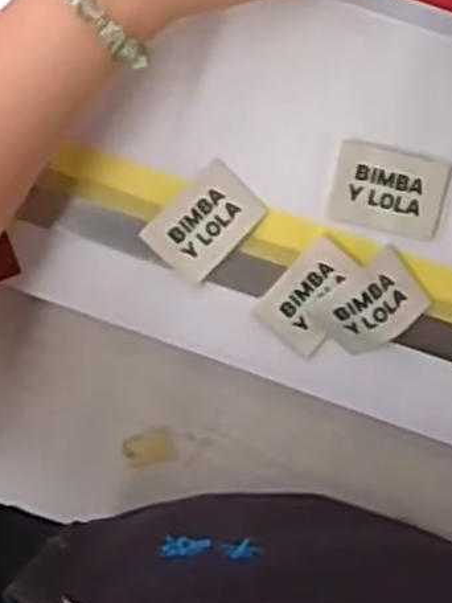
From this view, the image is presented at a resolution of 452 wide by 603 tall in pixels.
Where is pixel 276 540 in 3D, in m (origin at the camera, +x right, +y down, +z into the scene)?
(0.020, 0.092, 0.371)

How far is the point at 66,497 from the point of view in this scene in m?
0.48

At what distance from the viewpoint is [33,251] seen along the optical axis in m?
0.43

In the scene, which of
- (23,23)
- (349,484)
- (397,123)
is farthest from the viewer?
(349,484)

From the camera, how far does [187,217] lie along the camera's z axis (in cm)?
41.6

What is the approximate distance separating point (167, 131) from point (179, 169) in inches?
0.71

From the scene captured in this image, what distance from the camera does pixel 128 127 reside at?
1.341 ft

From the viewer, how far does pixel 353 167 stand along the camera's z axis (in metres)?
0.41

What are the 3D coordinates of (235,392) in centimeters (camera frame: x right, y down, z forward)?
(0.5, 4.4, 46.4)

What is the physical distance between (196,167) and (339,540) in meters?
0.17

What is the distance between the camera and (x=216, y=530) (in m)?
0.37

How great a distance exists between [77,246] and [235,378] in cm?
10.5

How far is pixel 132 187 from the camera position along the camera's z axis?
423 mm

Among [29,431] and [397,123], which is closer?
[397,123]

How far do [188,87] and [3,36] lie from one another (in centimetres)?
9.3

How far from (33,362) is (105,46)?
183 mm

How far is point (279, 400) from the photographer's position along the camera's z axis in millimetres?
468

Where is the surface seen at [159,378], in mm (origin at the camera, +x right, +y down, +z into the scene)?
(-33, 37, 464)

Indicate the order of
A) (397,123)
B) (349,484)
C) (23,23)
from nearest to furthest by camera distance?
(23,23), (397,123), (349,484)

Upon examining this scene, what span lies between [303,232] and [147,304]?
80 millimetres

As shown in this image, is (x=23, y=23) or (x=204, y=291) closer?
(x=23, y=23)

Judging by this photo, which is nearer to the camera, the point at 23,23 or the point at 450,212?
the point at 23,23

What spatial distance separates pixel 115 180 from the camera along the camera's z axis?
1.381 ft
